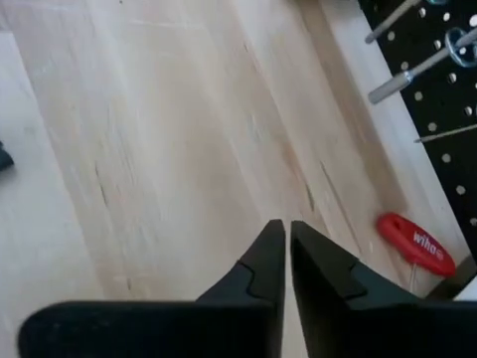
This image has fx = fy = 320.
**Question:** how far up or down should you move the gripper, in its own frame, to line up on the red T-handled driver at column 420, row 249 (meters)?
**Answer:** 0.070 down

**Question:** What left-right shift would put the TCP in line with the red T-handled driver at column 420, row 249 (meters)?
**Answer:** 0.105 right

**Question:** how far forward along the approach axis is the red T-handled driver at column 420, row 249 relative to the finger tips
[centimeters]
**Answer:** 10.1

